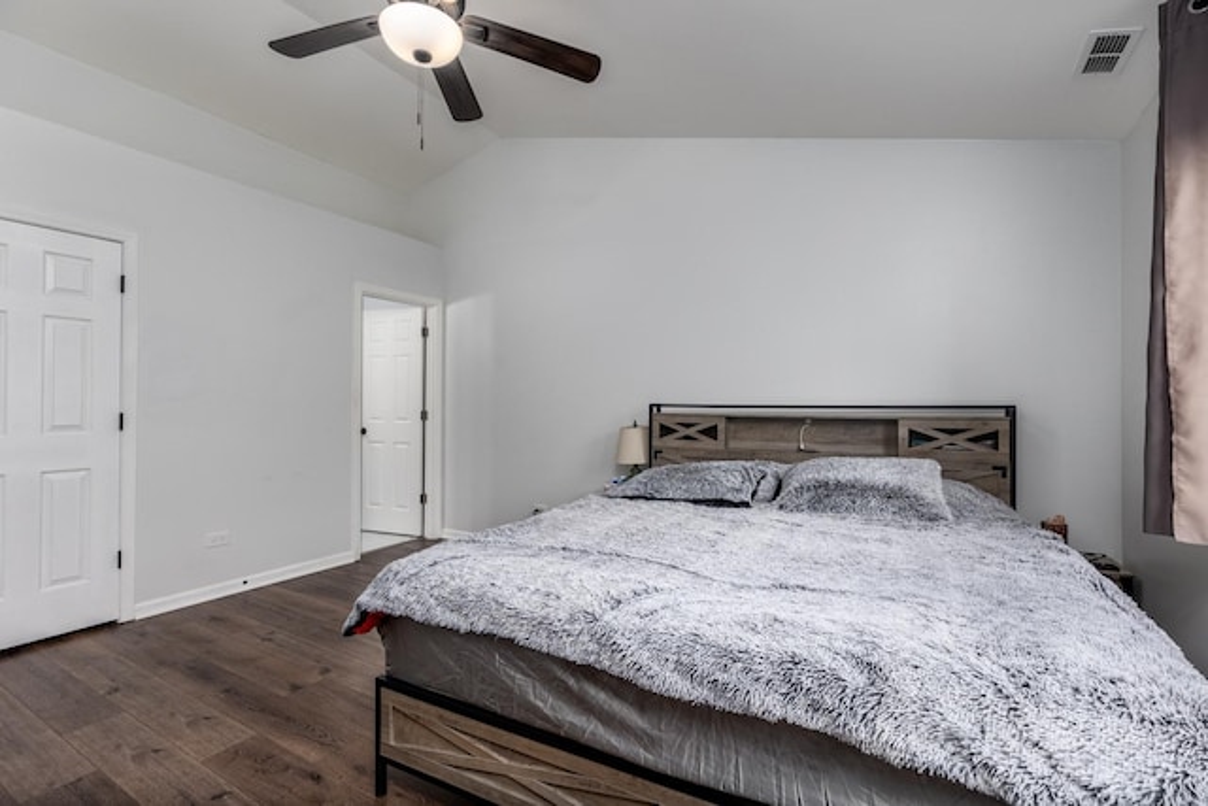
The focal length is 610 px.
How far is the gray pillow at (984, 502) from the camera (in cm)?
285.2
